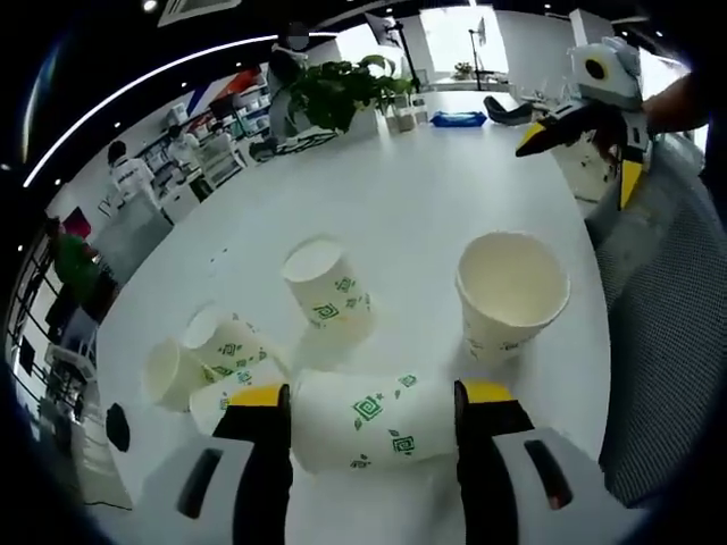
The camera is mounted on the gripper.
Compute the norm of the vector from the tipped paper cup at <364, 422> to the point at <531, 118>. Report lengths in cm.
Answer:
85.8
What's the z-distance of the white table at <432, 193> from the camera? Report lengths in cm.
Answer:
36.4
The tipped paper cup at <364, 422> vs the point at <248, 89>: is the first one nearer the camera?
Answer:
yes
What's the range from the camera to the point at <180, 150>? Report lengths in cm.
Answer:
240.5
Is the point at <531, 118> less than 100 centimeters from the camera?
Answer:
yes
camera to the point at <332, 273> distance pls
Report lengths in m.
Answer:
0.175
